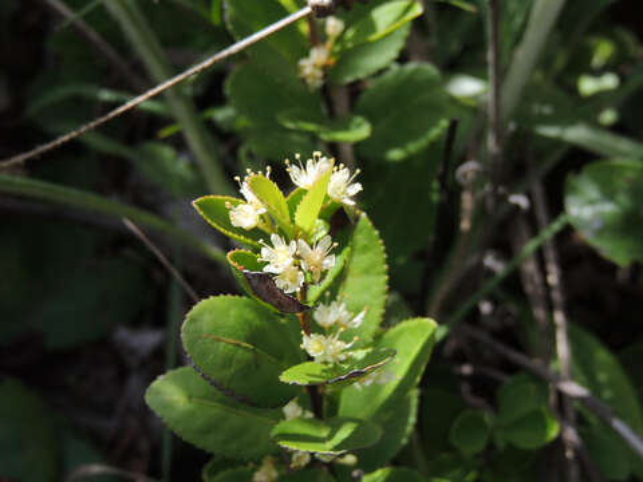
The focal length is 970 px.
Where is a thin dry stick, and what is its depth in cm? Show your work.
Position in the image: (161, 259)
Edge pixels: (125, 218), (197, 301)
Size in the image = sqrt((197 - 125)^2 + (301 - 218)^2) = 110 px
True size ≈ 2.3 cm
Distance = focal length * true size / size in the image = 970 * 2.3 / 110 = 20.3 cm
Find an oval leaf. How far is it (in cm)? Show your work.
Position in the image: (212, 417)
Edge pixels: (149, 387), (276, 447)
Size in the image = sqrt((276 - 149)^2 + (447 - 387)^2) = 140 px
True size ≈ 2.8 cm
Distance = focal length * true size / size in the image = 970 * 2.8 / 140 = 19.4 cm
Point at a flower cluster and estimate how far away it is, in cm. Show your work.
Position in the image: (296, 260)
Edge pixels: (260, 260), (334, 256)
Size in the image = sqrt((334 - 260)^2 + (260 - 256)^2) = 74 px
True size ≈ 1.3 cm
Distance = focal length * true size / size in the image = 970 * 1.3 / 74 = 17.0 cm
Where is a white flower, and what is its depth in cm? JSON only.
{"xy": [326, 347], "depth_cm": 18.2}
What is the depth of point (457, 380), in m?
0.270
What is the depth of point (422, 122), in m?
0.239
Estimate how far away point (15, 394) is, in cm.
29.8
